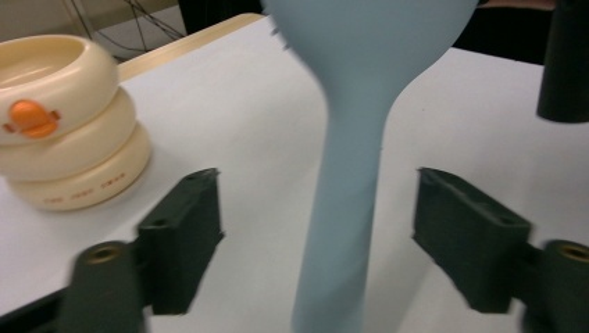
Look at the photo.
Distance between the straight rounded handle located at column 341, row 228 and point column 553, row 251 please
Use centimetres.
6.5 cm

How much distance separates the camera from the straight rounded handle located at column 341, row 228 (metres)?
0.116 m

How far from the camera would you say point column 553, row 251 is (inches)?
2.4 in

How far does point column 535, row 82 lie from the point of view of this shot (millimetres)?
344 mm

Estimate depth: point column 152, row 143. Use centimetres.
28.8 cm

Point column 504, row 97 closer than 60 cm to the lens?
yes

